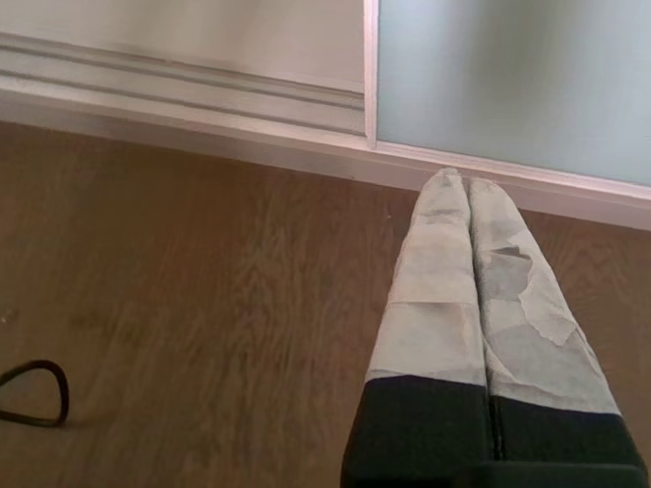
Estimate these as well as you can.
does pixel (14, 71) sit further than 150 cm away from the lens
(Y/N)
N
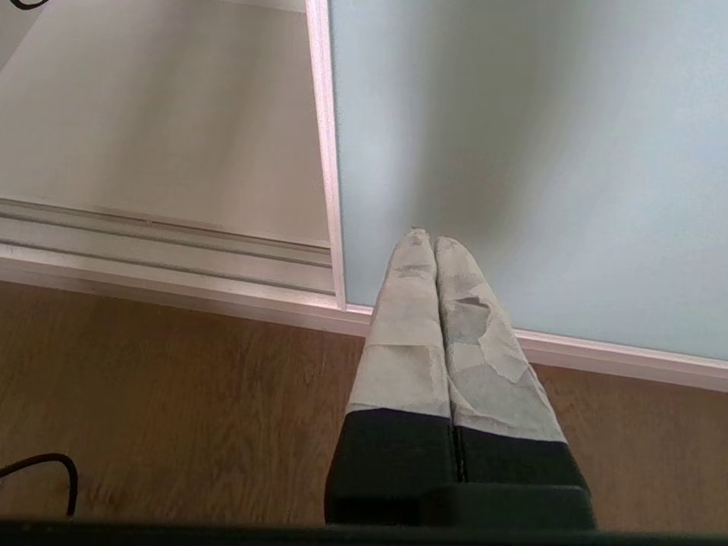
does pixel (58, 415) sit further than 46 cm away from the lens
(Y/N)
Y
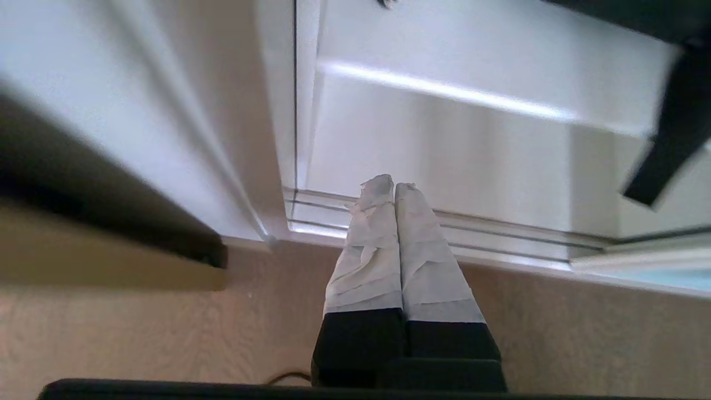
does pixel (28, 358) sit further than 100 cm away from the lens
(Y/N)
N
